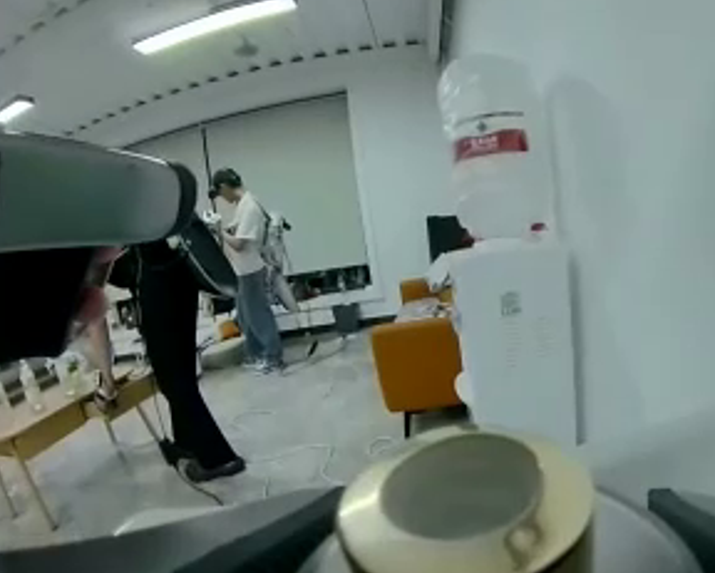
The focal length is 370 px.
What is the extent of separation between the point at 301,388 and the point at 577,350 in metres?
2.28

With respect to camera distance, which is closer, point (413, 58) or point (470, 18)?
point (470, 18)

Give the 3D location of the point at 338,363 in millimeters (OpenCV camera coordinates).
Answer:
(-171, 647, 3225)

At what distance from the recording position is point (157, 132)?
4.50 meters

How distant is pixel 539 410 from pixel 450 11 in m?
3.28

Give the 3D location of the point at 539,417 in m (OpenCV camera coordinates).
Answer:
(0.496, 0.376, 0.923)

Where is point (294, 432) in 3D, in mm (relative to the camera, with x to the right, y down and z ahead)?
(-391, 827, 2143)

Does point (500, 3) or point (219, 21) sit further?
point (219, 21)

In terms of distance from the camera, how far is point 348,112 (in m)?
4.05

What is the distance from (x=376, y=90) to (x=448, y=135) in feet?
11.21

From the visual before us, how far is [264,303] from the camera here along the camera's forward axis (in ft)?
11.14

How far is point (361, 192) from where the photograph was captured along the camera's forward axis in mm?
4204

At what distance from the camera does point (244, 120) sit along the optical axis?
435.0 centimetres

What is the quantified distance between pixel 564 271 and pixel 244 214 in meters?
2.69

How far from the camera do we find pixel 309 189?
14.333ft

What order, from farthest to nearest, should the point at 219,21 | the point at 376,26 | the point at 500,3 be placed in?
the point at 376,26
the point at 219,21
the point at 500,3

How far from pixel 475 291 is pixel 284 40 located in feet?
12.06

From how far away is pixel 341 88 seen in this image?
398.7 centimetres

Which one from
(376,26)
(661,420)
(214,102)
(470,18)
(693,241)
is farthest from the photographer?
(214,102)

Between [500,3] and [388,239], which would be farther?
[388,239]

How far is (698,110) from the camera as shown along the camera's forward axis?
333mm

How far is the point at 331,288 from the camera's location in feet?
15.11

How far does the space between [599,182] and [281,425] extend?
215.8 centimetres
